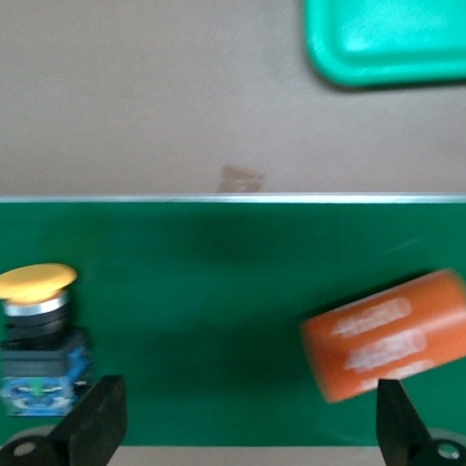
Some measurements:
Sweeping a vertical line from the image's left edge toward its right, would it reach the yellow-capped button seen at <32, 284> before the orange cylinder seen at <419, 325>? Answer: yes
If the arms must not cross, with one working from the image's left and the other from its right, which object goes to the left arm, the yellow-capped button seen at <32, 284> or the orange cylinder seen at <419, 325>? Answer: the yellow-capped button
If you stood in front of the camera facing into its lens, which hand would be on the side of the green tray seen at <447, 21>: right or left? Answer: left
